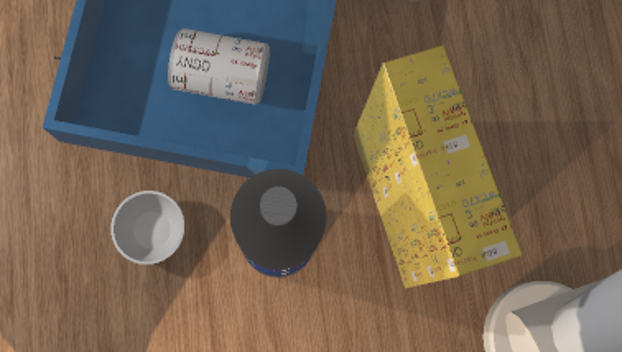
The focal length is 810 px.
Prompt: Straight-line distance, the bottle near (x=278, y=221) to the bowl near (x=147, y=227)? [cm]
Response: 34.5

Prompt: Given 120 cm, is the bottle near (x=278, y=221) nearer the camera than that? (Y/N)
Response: Y

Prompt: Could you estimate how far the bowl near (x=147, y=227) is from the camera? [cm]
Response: 95.7

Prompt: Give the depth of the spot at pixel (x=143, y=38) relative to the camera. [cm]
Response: 99.8

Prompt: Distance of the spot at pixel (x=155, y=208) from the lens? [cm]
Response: 95.8

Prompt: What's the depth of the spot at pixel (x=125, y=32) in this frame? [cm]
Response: 99.8

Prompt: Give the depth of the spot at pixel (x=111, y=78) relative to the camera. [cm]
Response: 98.7

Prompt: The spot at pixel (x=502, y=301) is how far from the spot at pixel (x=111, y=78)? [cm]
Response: 53.7

